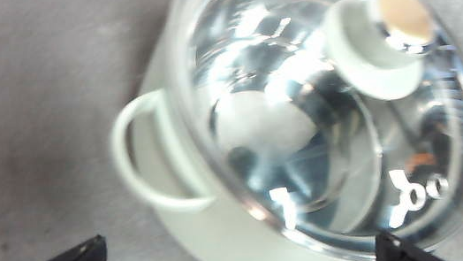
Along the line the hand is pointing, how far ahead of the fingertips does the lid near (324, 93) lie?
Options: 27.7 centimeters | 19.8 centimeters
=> 27.7 centimeters
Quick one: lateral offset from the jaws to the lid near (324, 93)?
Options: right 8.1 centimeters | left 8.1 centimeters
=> right 8.1 centimeters
